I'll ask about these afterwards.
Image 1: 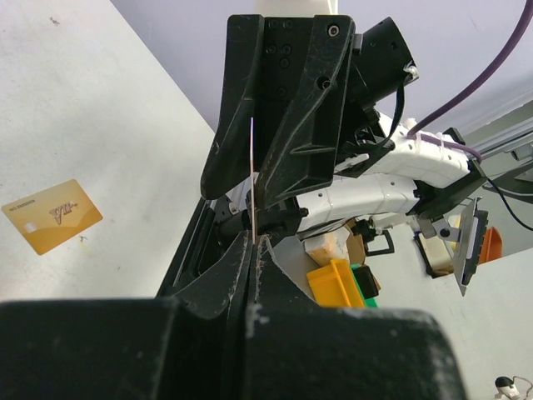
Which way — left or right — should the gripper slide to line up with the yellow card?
Left
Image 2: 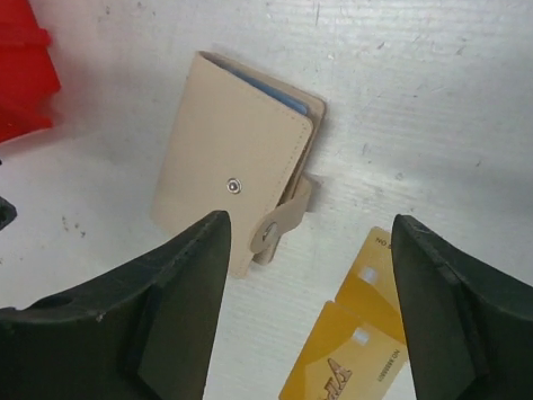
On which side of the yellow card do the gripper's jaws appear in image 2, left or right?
Left
